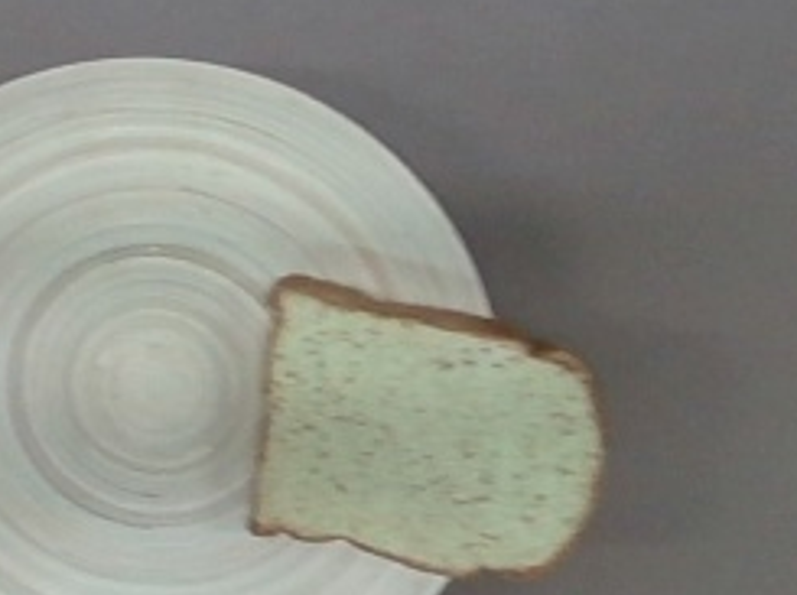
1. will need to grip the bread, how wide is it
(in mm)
I'd say 138 millimetres.
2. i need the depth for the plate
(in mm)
It's about 560 millimetres away.
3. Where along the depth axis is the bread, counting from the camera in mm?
The camera is 520 millimetres from the bread.
